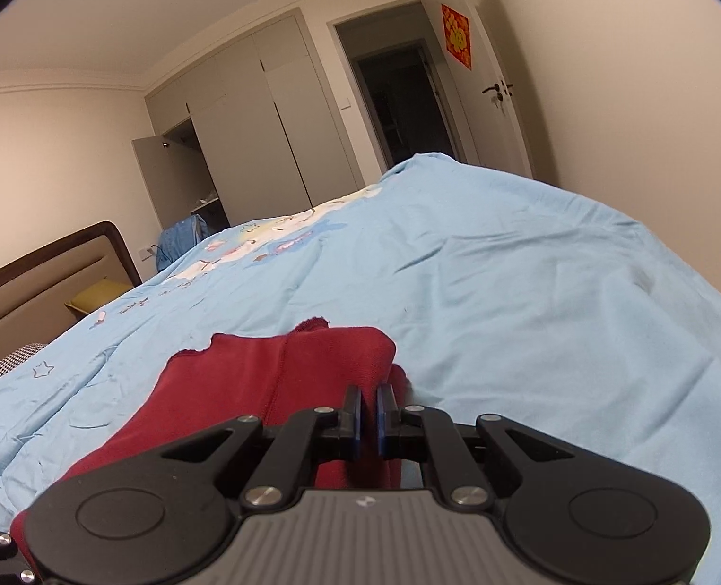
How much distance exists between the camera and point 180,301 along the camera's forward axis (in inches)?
30.65

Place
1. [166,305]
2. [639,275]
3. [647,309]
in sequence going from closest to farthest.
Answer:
[647,309], [639,275], [166,305]

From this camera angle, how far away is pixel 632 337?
0.155 meters

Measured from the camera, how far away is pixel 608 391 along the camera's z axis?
0.138m

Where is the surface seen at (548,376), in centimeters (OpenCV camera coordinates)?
(10.2, 4.5, 16.8)

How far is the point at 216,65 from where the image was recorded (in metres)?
2.516

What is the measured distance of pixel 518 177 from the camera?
52.5 centimetres

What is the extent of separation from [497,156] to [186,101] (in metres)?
2.780

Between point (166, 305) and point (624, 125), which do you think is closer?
point (166, 305)

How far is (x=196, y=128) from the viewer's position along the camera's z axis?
9.035ft

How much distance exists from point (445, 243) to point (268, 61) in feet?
9.760

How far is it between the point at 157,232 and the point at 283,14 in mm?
2224

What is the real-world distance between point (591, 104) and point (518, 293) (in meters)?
1.853

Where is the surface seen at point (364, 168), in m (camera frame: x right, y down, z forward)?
(0.028, -1.026, 2.774)

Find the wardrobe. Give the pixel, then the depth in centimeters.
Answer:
(250, 124), 270.1 centimeters

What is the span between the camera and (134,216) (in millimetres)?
2475

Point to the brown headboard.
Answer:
(56, 266)

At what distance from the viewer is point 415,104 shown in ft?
12.679

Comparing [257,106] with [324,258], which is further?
[257,106]
